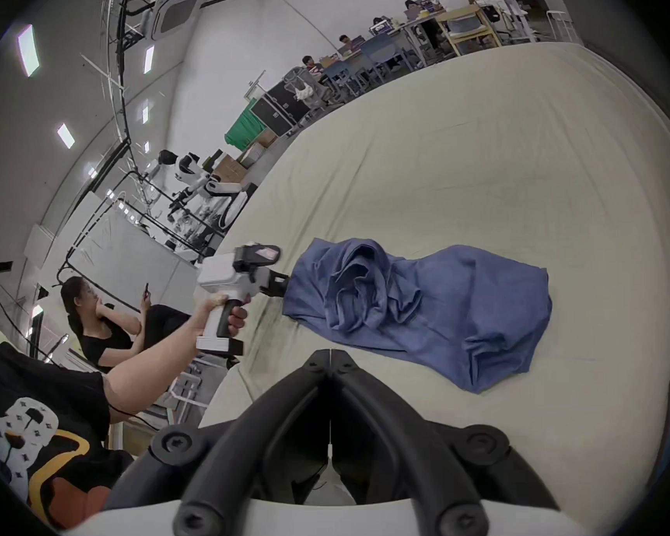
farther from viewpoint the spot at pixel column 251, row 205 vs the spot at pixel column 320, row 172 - the spot at pixel column 251, row 205
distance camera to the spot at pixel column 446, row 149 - 0.389 m
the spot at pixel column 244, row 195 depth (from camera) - 2.559 m
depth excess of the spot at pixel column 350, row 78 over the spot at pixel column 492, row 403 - 2.481 m
